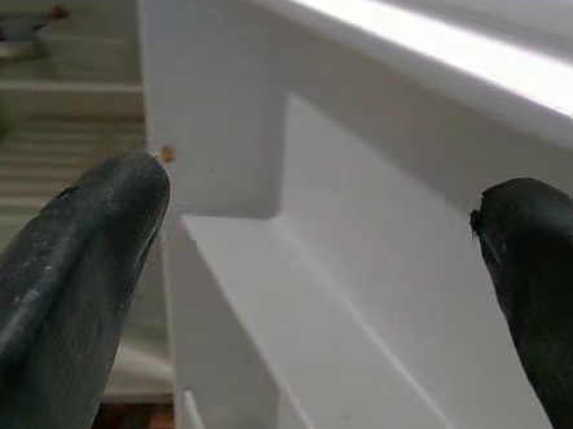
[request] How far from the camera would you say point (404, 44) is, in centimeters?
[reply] 12.6
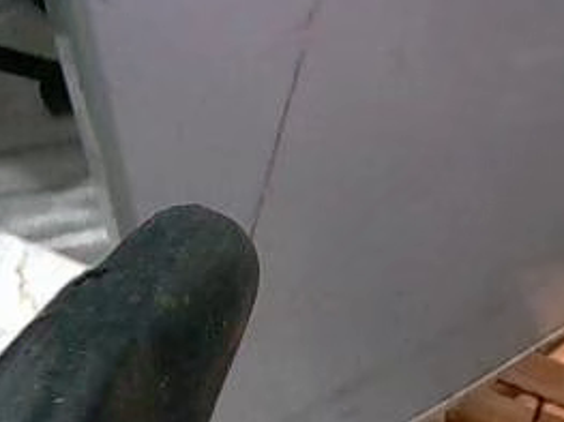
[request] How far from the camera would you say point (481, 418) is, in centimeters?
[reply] 81.4
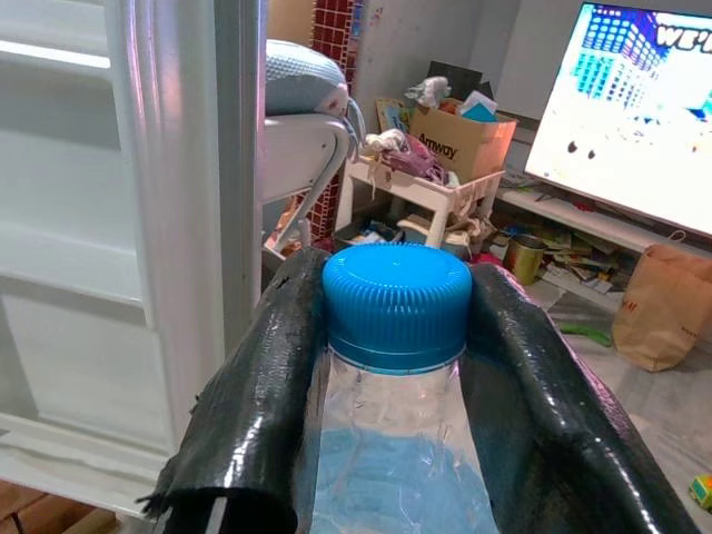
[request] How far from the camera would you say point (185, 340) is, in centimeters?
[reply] 43.9
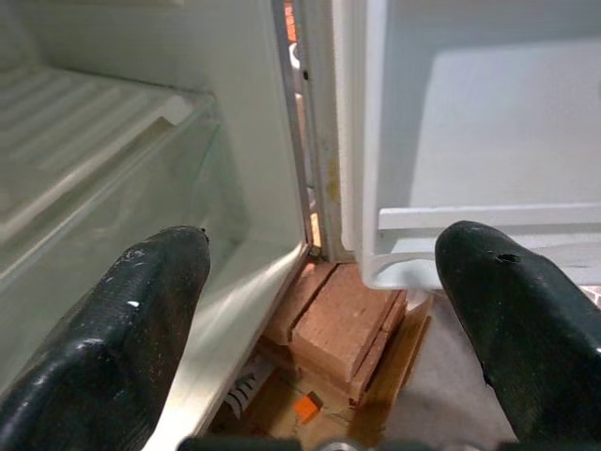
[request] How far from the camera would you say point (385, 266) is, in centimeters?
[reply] 43.4
